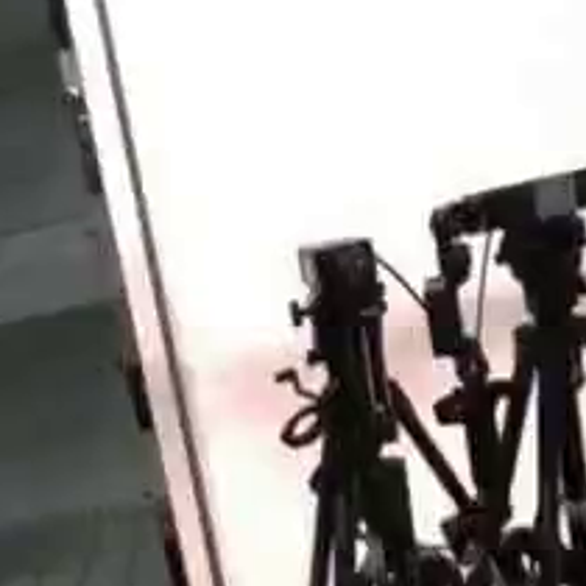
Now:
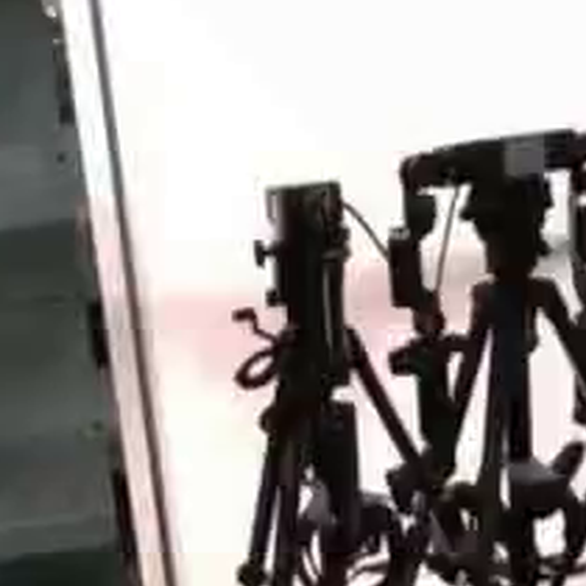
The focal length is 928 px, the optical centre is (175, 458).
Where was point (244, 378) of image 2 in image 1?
[289, 437]
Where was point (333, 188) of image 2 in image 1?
[365, 246]
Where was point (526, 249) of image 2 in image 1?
[565, 288]
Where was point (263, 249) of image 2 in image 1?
[299, 310]
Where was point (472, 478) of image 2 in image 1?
[530, 521]
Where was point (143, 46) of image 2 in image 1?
[166, 120]
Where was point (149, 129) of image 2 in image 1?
[177, 200]
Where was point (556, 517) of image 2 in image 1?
out of view
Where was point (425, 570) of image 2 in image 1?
out of view
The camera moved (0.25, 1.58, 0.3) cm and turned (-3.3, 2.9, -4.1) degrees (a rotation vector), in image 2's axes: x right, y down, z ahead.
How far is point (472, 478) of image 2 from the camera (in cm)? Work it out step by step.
Match in image 1: (530, 521)
Lens distortion: small
With the camera's turn undone = (530, 521) rotated by (3.3, -2.9, 4.1) degrees = (473, 490)
Disparity in y = 490 - 478 = 12 px
Pixels from centre = 490 - 458 = 32 px
Depth = (focal length * move down - pixels from centre * move ahead) / disparity = (928 * 1.58 - 32 * 0.3) / 12 = (1466.24 - 9.6) / 12 = 1456.64 / 12 = 121.4 cm
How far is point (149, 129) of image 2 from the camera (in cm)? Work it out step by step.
Match in image 1: (177, 200)
Lens distortion: small
With the camera's turn undone = (177, 200) rotated by (3.3, -2.9, 4.1) degrees = (150, 140)
Disparity in y = 140 - 129 = 11 px
Pixels from centre = 140 - 458 = -318 px
Depth = (focal length * move down - pixels from centre * move ahead) / disparity = (928 * 1.58 - (-318) * 0.3) / 11 = (1466.24 - (-95.4)) / 11 = 1561.64 / 11 = 142.0 cm
